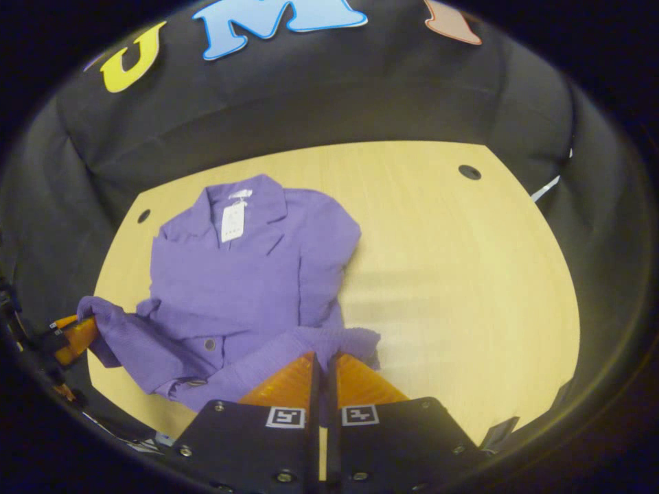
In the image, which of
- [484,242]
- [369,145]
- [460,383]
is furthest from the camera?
[369,145]

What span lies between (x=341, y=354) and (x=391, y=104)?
0.546 meters

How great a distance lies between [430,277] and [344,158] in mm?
359

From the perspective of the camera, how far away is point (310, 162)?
0.484 metres

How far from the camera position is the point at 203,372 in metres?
0.204

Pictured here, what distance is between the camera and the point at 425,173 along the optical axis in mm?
415

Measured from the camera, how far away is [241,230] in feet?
1.230

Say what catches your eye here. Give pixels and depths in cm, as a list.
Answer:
- shirt [237, 281]: 27.7 cm

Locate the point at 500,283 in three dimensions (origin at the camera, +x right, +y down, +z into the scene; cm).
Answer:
(25.9, 6.0, 25.5)

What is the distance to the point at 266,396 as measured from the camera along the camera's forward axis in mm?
78

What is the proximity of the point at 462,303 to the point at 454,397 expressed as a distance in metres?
0.146

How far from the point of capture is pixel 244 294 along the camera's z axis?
258mm

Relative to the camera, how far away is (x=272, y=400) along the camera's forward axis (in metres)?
0.074

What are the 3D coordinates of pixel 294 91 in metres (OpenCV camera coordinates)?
(-0.072, -0.387, 0.362)

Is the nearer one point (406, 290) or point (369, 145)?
point (406, 290)

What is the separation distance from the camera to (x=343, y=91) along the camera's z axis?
1.202 ft

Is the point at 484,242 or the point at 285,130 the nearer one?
the point at 484,242

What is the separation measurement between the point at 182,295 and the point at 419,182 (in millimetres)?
478
